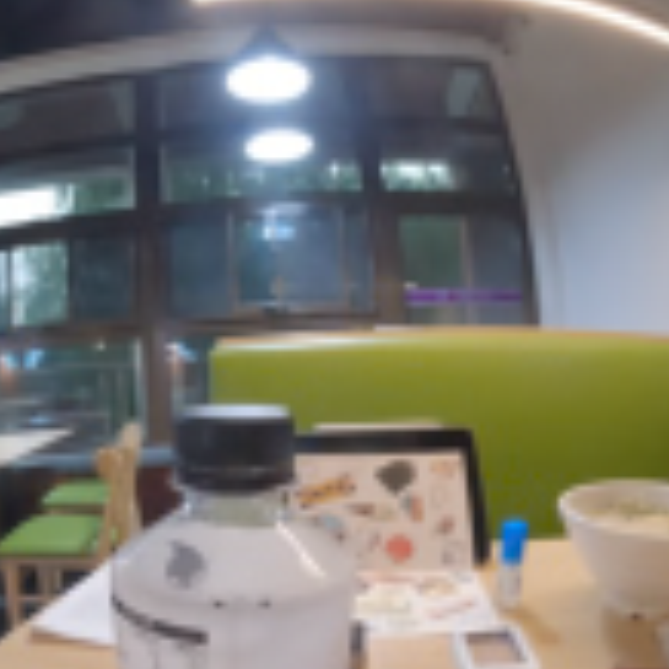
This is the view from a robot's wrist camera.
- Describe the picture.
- A clear bottle with a black cap stands on a wooden table near a sticker-covered item, a small blue-capped object and a white bowl, with a green bench and dark windows behind.
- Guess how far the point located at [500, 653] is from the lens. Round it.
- about 34 cm
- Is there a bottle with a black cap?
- Yes, a clear bottle with a black cap is in the foreground.
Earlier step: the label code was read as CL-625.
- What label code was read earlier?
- CL-625
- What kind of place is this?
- It looks like a casual dining area with light wooden tables and large windows.
